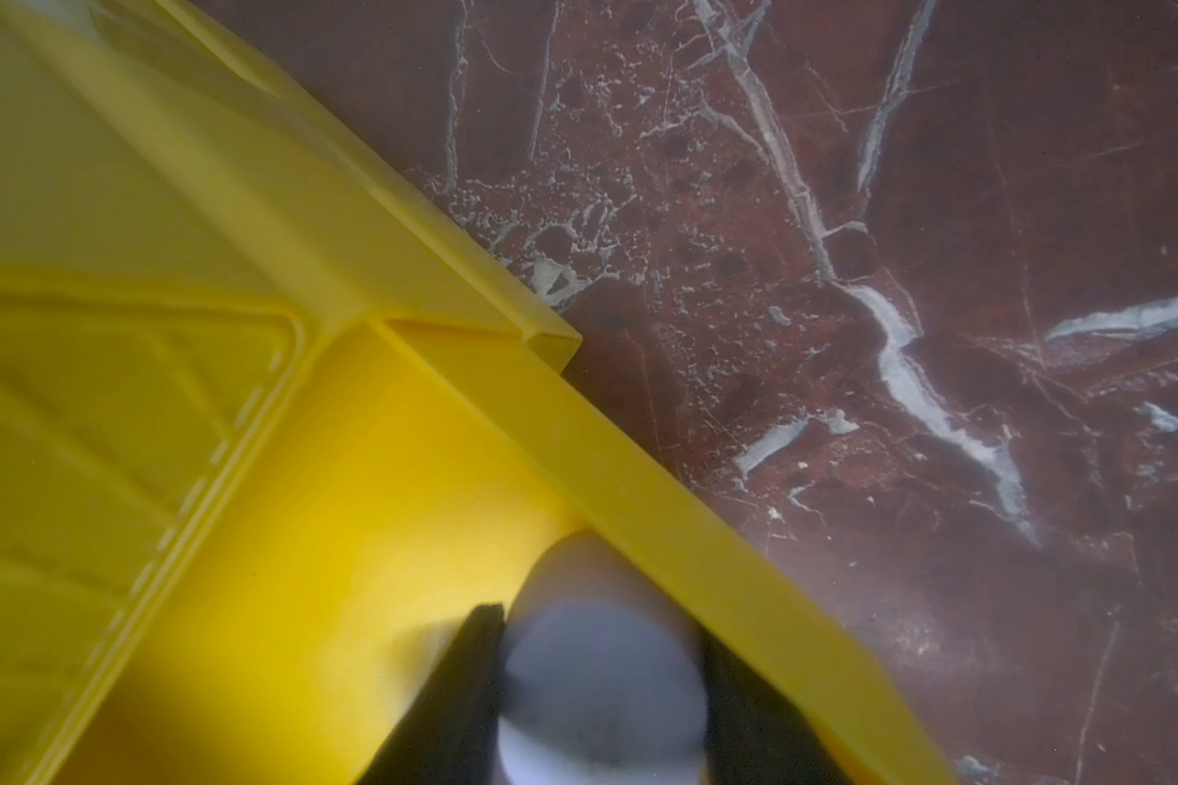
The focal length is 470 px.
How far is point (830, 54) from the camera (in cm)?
18.8
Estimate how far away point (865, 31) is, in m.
0.185
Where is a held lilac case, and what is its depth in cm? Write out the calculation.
Pixel: (604, 696)
Edge pixels: (502, 660), (703, 660)
Apparent size = 703 − 502 = 201 px
Real size ≈ 3.4 cm
Depth = focal length × real size / apparent size = 470 × 3.4 / 201 = 8.0 cm
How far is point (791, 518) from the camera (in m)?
0.194
